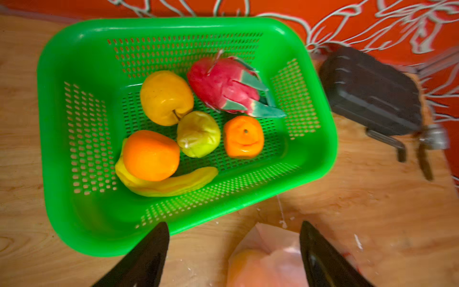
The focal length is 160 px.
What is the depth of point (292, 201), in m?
0.322
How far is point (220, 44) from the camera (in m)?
0.285
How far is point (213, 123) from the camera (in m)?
0.253
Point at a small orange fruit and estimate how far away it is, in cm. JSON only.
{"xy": [150, 151], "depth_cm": 20.8}
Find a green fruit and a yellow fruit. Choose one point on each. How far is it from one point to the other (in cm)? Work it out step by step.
Green fruit: at (198, 129), depth ~ 24.0 cm
Yellow fruit: at (166, 94), depth ~ 23.0 cm
Difference across the image ~ 6.5 cm
Depth difference = 24.0 - 23.0 = 1.0 cm
Straight-line distance = sqrt(difference across the image**2 + depth difference**2) = sqrt(6.5**2 + 1.0**2) = 6.6 cm
